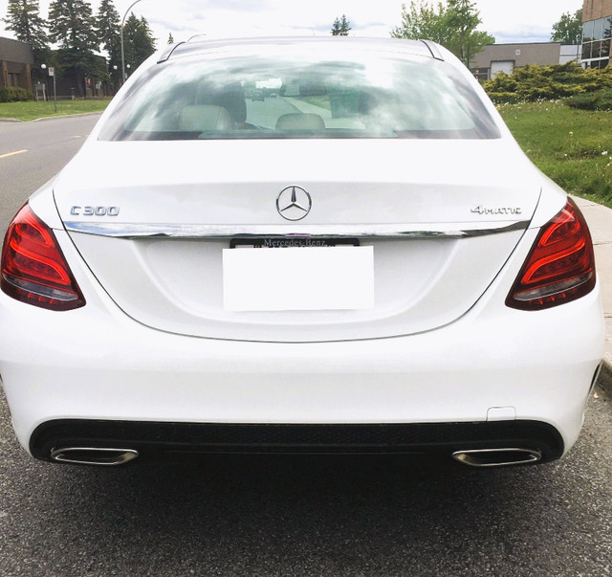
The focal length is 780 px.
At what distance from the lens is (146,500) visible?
8.88ft

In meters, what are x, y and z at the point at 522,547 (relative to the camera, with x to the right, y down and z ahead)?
(0.67, 0.80, 2.41)

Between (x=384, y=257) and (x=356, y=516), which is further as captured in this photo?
(x=356, y=516)

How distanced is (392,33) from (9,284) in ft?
236

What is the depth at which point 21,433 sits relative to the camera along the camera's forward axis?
224 centimetres

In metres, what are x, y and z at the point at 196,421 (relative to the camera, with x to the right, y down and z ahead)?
(-0.29, 0.36, 2.09)

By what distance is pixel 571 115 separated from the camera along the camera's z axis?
16.8 m

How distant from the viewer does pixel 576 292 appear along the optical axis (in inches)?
86.4

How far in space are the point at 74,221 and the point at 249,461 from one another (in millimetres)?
849

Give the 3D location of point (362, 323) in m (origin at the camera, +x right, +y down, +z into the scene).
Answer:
(0.15, 0.09, 2.07)

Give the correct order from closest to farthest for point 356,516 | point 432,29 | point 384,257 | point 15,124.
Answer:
point 384,257
point 356,516
point 15,124
point 432,29

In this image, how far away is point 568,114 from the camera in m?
17.0

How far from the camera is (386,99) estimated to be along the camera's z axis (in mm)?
2699

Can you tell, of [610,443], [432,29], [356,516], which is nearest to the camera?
[356,516]

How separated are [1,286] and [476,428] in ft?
4.65

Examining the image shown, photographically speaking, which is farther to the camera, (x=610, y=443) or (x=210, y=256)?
(x=610, y=443)

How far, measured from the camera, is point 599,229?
730cm

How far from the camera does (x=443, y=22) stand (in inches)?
2445

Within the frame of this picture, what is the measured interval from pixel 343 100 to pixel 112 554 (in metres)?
1.66

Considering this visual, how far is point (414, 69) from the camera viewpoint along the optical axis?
292cm

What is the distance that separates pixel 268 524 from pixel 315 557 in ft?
0.79

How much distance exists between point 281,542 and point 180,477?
591 millimetres

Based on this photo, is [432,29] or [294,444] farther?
[432,29]
